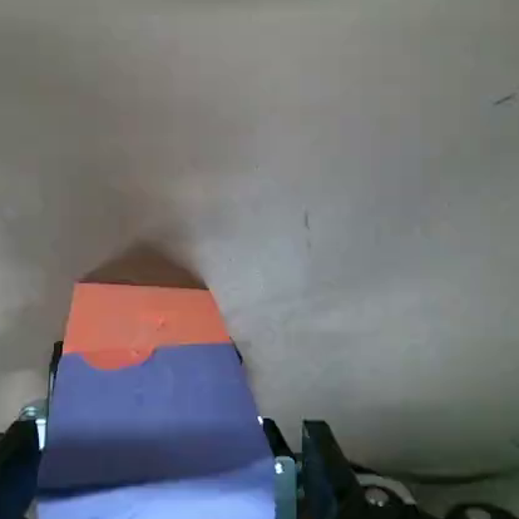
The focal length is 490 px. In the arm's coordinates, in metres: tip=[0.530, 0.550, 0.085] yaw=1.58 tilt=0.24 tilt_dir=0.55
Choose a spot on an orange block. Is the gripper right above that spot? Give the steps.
Orange block: pixel (149, 320)
Spot straight below the gripper: (174, 427)
Offset right in the picture: about -0.006 m
Offset up in the picture: about 0.017 m
Picture right, in the arm's axes = (cos(yaw), sin(yaw)) = (cos(1.58), sin(1.58)) = (-0.009, 1.000)
Picture up, in the arm's axes = (-sin(yaw), cos(yaw)) = (-1.000, -0.009)
Move = offset right * picture right + offset up * picture up = -0.006 * (-0.009, 1.000) + 0.017 * (-1.000, -0.009) = (-0.017, -0.006) m
New position = tip + move = (0.530, 0.550) + (-0.017, -0.006) = (0.513, 0.544) m
Distance to move = sqrt((-0.017)^2 + (-0.006)^2) = 0.018 m
Lined up (within 0.02 m)? 0.018 < 0.02, so yes
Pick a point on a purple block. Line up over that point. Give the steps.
Purple block: pixel (154, 426)
Spot straight below the gripper: (174, 427)
Offset right in the picture: about -0.006 m
Offset up in the picture: about 0.014 m
Picture right, in the arm's axes = (cos(yaw), sin(yaw)) = (cos(1.58), sin(1.58)) = (-0.009, 1.000)
Picture up, in the arm's axes = (-sin(yaw), cos(yaw)) = (-1.000, -0.009)
Move = offset right * picture right + offset up * picture up = -0.006 * (-0.009, 1.000) + 0.014 * (-1.000, -0.009) = (-0.014, -0.006) m
New position = tip + move = (0.530, 0.550) + (-0.014, -0.006) = (0.516, 0.544) m
Distance to move = sqrt((-0.014)^2 + (-0.006)^2) = 0.015 m
Lined up to begin with (within 0.02 m)? 0.015 < 0.02, so yes
